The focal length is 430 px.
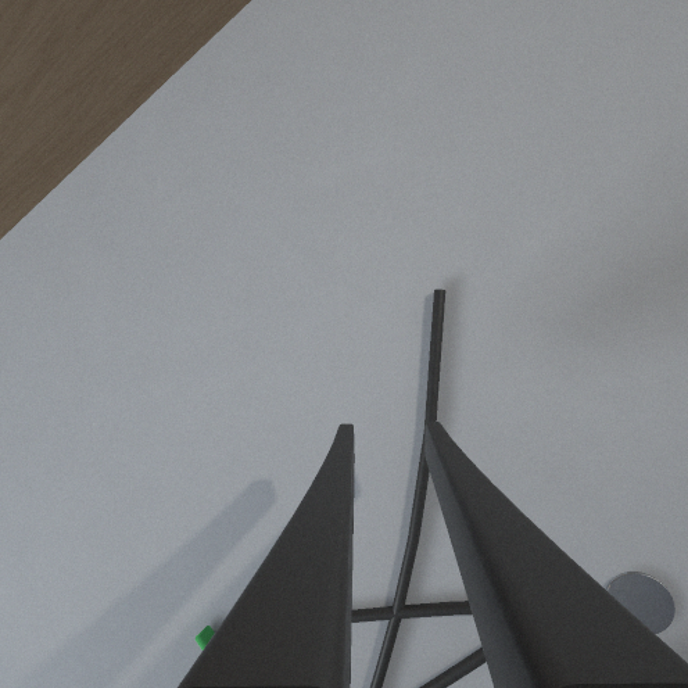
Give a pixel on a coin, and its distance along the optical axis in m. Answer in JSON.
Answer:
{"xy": [644, 598], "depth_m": 0.173}

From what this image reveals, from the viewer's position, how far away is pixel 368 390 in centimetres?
21.6

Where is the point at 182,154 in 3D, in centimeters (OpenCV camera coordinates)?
(-9.6, -11.3, 25.8)

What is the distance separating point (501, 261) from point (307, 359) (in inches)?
4.23

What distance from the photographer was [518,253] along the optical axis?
19.6cm

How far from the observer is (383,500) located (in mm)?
211

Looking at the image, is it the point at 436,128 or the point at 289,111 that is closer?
the point at 436,128

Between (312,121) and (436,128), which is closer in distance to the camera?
(436,128)

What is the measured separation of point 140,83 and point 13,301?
0.256m

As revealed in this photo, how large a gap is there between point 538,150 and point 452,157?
38 millimetres

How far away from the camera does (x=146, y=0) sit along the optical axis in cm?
36.0

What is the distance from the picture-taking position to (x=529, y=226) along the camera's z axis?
0.194 metres

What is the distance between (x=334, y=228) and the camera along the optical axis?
0.738 ft

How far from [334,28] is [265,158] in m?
0.077

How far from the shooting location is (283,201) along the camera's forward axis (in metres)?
0.235

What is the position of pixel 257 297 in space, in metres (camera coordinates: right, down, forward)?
(-0.048, -0.026, 0.238)

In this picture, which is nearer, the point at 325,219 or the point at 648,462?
the point at 648,462

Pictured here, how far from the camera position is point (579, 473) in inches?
7.25
